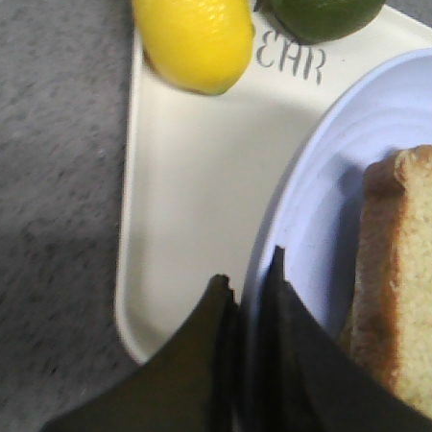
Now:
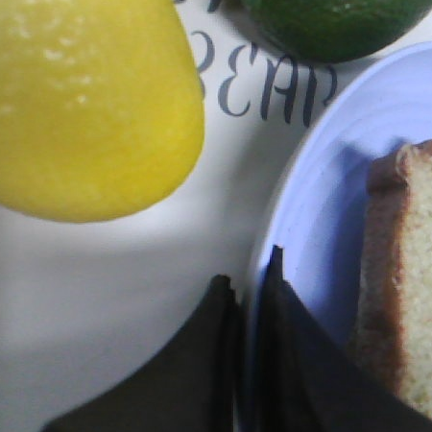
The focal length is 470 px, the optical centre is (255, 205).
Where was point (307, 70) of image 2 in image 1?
[307, 49]
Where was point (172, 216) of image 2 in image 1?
[231, 109]
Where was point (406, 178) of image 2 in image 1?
moved
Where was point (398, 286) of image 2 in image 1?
moved
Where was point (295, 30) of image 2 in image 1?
[299, 20]
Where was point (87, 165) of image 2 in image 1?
[209, 51]
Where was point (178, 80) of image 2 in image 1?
[245, 22]
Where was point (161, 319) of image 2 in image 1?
[225, 157]
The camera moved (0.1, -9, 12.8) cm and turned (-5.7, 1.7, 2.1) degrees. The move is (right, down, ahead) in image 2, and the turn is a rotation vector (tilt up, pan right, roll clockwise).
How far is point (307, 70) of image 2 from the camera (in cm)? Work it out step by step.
Match in image 1: (307, 49)
Lens distortion: small
With the camera's turn undone = (307, 49) rotated by (5.7, -1.7, -2.1) degrees = (288, -6)
Disparity in y = -6 - 70 = -76 px
Pixels from centre = -6 - 205 = -211 px
Depth = (focal length * move down - pixels from centre * move ahead) / disparity = (470 * (-9) - (-211) * 12.8) / (-76) = (-4230 - (-2700.8)) / (-76) = -1529.2 / (-76) = 20.1 cm
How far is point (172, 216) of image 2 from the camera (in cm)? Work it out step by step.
Match in image 1: (231, 109)
Lens distortion: small
With the camera's turn undone = (231, 109) rotated by (5.7, -1.7, -2.1) degrees = (212, 60)
Disparity in y = 60 - 216 = -156 px
Pixels from centre = 60 - 205 = -145 px
Depth = (focal length * move down - pixels from centre * move ahead) / disparity = (470 * (-9) - (-145) * 12.8) / (-156) = (-4230 - (-1856)) / (-156) = -2374 / (-156) = 15.2 cm
